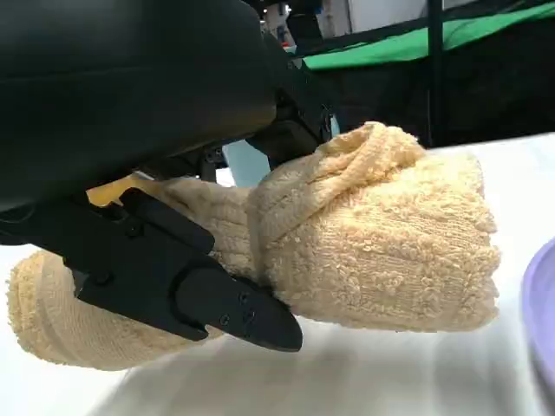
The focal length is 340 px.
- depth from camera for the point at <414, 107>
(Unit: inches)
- 26.3 inches
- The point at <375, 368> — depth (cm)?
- 15.7 centimetres
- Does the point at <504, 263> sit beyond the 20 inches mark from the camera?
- no
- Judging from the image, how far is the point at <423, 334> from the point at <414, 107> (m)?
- 0.595 metres
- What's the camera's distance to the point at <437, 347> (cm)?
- 15.9 centimetres
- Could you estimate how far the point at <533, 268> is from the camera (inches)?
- 6.3 inches
